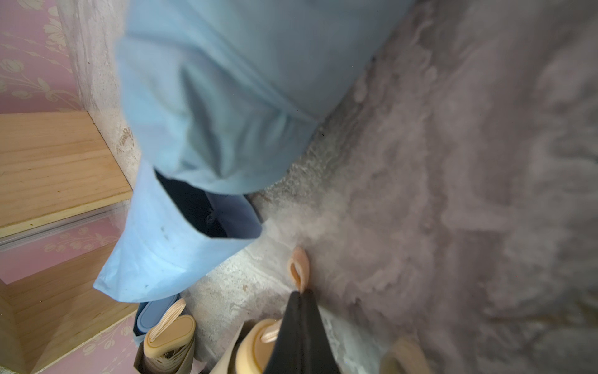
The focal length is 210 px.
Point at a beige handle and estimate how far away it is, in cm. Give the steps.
Location: (175, 309)
Endpoints: (148, 338), (184, 300)
Size in pixels = √((184 - 148)² + (338 - 300)²) = 52 px
Actual size ≈ 5.9 cm
Depth = focal length × actual size / size in pixels = 210 × 5.9 / 52 = 23.8 cm
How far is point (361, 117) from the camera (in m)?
0.061
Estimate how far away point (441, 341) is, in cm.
6.3
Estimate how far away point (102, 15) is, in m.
0.181
